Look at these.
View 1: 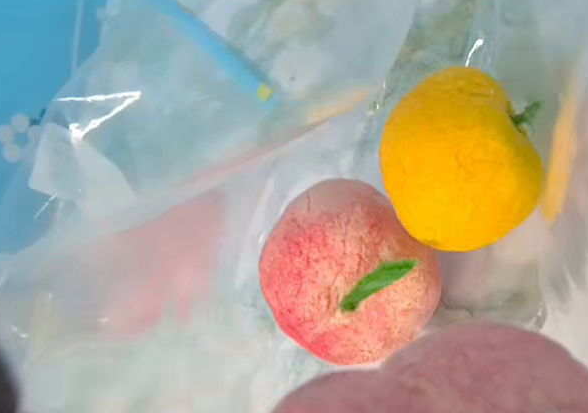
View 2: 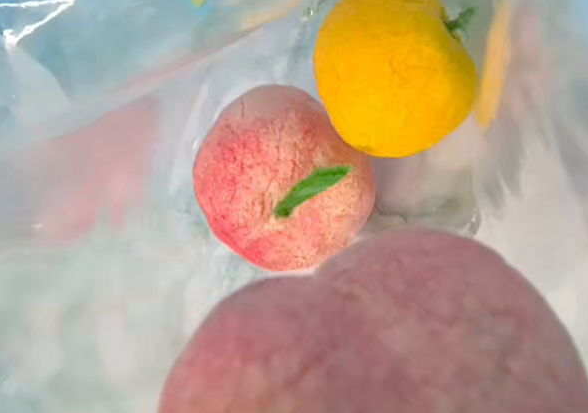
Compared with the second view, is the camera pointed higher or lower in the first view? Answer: higher
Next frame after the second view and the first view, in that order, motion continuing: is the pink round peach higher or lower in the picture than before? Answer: lower
